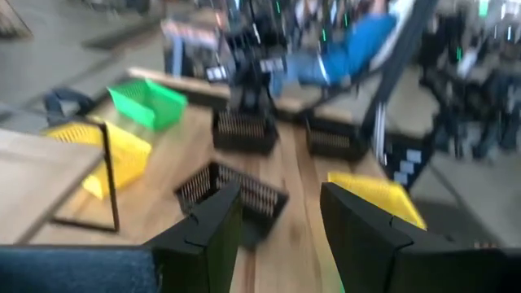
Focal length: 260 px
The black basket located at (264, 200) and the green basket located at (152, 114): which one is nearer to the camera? the black basket
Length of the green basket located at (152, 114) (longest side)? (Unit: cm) 18.2 centimetres
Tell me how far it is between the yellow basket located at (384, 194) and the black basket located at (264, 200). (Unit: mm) 251 millimetres
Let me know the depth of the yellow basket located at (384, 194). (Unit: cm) 53.0 centimetres
